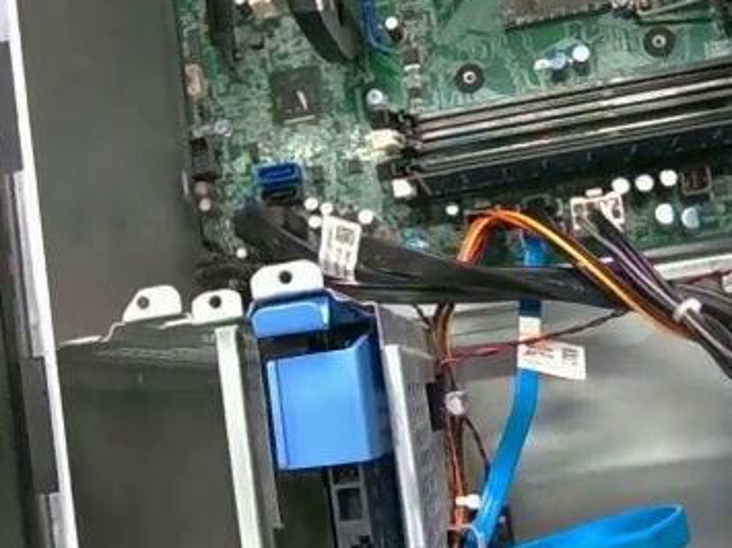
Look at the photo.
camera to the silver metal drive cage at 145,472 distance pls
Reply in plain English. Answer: It's about 274 mm away.
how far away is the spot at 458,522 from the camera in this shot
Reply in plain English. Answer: Close to 258 mm.
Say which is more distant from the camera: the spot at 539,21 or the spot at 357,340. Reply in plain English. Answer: The spot at 539,21 sits farther back.
